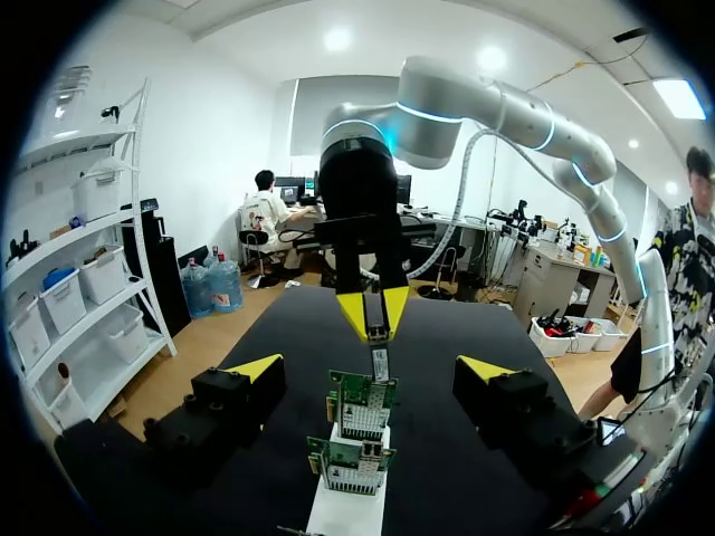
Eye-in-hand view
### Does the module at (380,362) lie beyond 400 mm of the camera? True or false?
False

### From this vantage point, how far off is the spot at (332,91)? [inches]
That's 92.2 in.

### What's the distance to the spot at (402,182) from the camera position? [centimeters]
Approximately 251.0 cm.

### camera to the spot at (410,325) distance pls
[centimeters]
Estimated at 54.6 cm.

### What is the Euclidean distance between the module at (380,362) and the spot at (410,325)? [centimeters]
Just about 36.2 cm.

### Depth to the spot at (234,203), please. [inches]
It's roughly 91.3 in from the lens.

